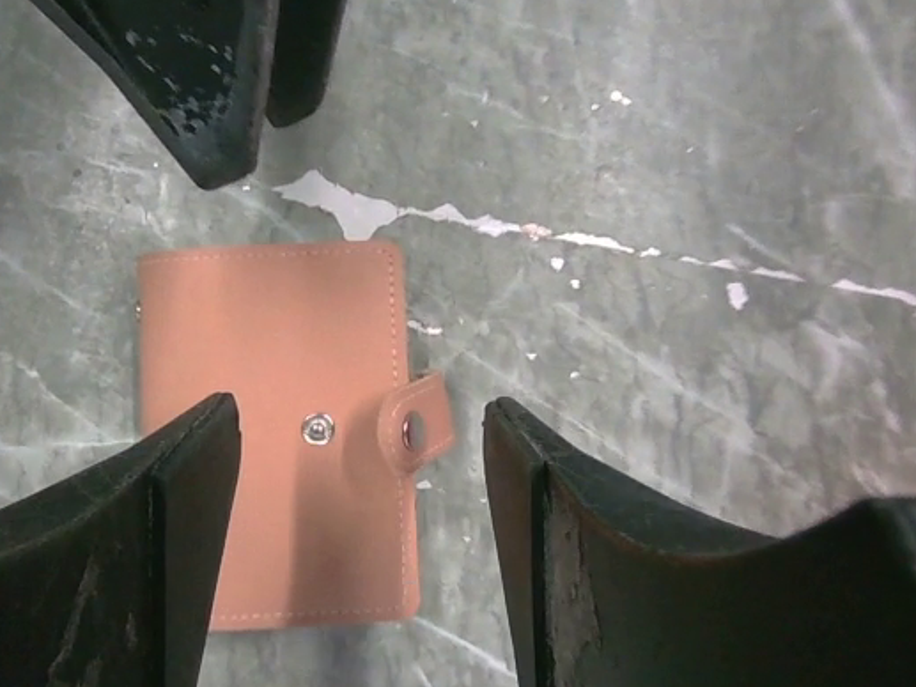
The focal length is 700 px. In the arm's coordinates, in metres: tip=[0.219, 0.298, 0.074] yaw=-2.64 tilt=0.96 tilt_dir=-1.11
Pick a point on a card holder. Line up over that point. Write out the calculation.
Card holder: pixel (293, 328)
Going straight down, the gripper lands at: (366, 397)
Error right in the image ≈ -0.020 m
Error up in the image ≈ 0.019 m
Image right, in the arm's axes = (cos(yaw), sin(yaw)) = (cos(-2.64), sin(-2.64)) = (-0.877, -0.481)
Image up, in the arm's axes = (-sin(yaw), cos(yaw)) = (0.481, -0.877)
Move = error right × image right + error up × image up = -0.020 × (-0.877, -0.481) + 0.019 × (0.481, -0.877) = (0.027, -0.007) m
New position = tip + move = (0.219, 0.298) + (0.027, -0.007) = (0.246, 0.291) m
Length of the move = √(0.027² + (-0.007)²) = 0.028 m
Lined up to begin with (within 0.02 m)? 0.028 ≥ 0.02, so no
